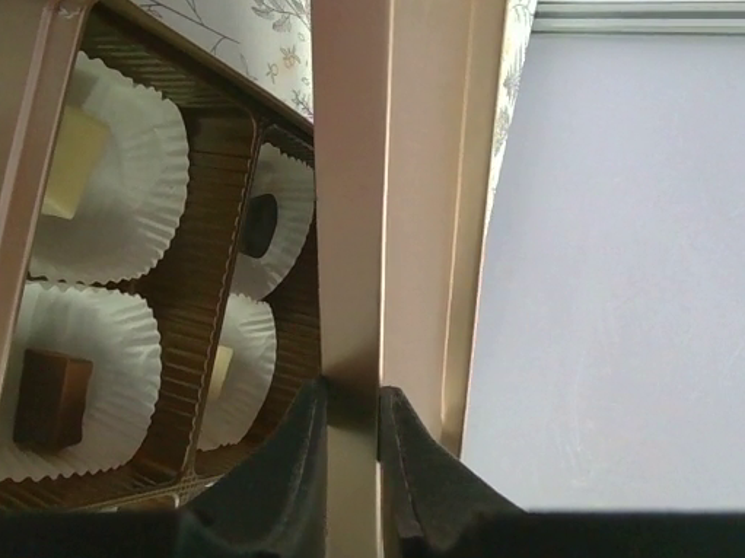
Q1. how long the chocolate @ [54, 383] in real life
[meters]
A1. 0.037 m

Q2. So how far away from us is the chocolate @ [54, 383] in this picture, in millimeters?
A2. 227 mm

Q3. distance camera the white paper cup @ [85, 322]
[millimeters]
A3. 241 mm

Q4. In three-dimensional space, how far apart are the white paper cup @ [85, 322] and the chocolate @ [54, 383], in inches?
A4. 1.0 in

